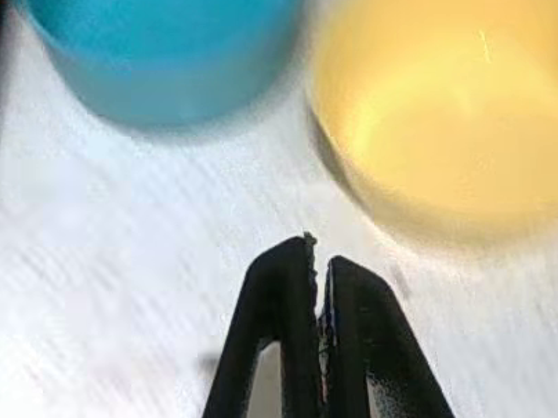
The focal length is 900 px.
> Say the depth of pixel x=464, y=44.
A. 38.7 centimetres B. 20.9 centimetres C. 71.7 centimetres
A
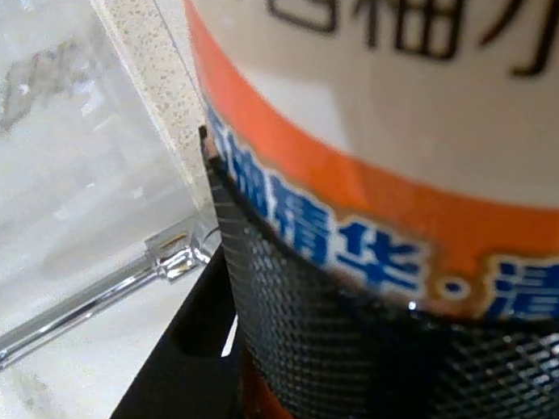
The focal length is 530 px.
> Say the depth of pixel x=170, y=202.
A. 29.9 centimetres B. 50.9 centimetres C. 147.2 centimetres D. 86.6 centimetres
B
